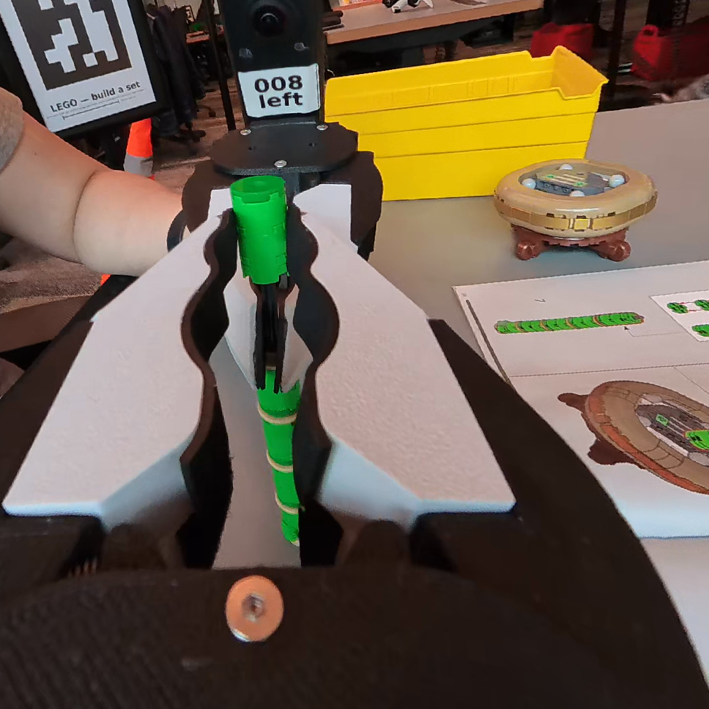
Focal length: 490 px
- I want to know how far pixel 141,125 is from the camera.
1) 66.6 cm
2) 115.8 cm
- 2
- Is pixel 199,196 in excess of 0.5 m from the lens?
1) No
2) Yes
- 1
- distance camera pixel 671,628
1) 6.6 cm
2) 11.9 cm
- 1
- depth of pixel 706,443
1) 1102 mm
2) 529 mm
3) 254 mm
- 3
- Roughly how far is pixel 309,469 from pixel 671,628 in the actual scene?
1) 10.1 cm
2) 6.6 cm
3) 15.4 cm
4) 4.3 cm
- 4
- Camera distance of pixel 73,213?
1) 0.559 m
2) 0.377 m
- 2
